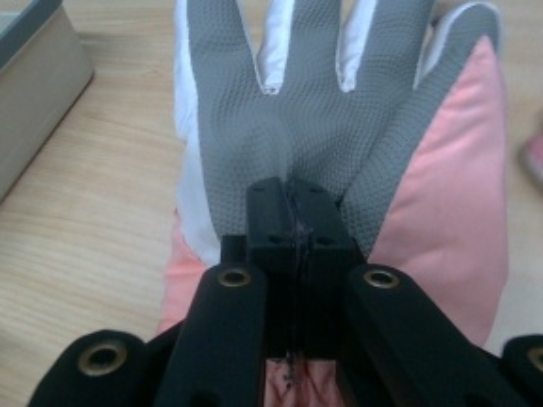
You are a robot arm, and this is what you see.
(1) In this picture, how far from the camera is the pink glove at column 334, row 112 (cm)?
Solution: 14.5 cm
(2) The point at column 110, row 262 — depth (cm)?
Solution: 25.8 cm
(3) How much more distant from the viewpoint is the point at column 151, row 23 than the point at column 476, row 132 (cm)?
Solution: 28.3 cm
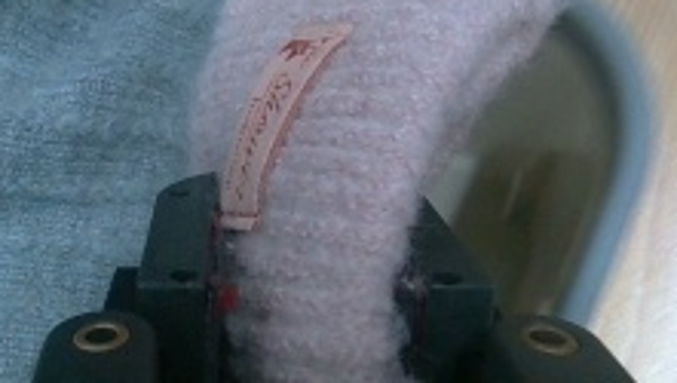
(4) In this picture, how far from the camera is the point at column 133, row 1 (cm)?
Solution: 12.2 cm
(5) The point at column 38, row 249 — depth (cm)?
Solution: 10.9 cm
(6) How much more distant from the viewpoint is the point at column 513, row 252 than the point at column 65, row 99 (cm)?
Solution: 9.0 cm
